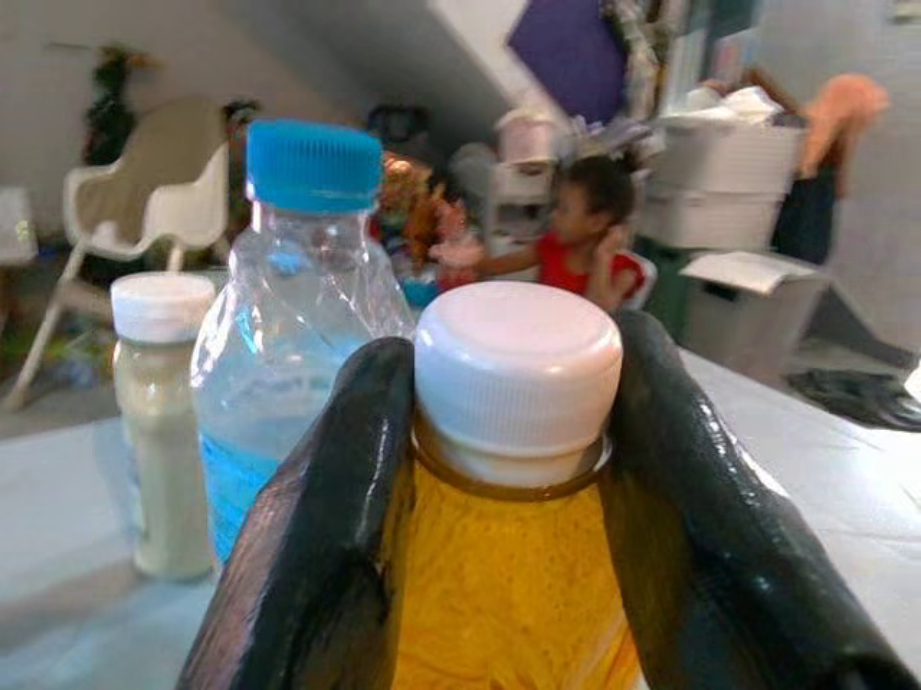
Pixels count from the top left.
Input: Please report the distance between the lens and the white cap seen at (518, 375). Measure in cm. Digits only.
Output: 7.1
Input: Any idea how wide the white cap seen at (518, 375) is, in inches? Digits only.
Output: 1.1
